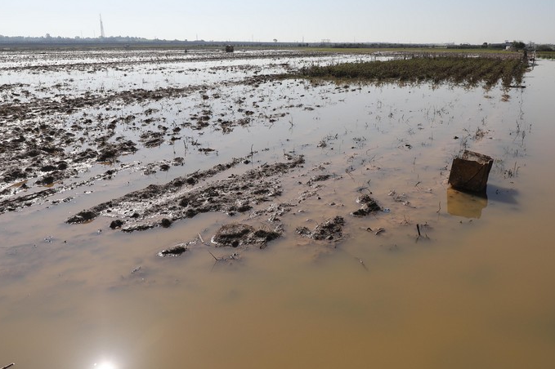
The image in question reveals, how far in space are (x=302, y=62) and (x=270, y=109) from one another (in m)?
36.6

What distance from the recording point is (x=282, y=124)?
14882mm

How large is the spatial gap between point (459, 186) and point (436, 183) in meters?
0.59

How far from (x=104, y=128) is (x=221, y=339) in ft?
38.2

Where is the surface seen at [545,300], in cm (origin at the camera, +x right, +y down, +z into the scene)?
(328, 141, 485)

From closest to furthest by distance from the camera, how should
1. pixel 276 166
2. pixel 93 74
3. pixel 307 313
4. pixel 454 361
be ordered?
pixel 454 361
pixel 307 313
pixel 276 166
pixel 93 74

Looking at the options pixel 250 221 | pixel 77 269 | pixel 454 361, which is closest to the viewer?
pixel 454 361

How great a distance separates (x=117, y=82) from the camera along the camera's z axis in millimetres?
28471

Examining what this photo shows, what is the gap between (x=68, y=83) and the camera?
90.4 feet

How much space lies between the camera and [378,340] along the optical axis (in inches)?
170

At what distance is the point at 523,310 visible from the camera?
15.4 ft

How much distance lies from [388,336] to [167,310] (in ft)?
8.34

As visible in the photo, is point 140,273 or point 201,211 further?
point 201,211

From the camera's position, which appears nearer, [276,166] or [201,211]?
[201,211]

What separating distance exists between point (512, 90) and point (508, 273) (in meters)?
23.5

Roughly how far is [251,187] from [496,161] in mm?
6433

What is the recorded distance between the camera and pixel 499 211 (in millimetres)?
7402

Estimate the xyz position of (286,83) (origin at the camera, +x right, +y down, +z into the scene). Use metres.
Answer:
(0.68, -6.75, 27.96)

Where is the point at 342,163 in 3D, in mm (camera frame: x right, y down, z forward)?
(1657, -515, 10274)

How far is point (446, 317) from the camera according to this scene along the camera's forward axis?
463 cm

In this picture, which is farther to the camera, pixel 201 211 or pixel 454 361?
pixel 201 211

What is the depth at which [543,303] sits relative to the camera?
189 inches

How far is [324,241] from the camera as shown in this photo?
6314 mm
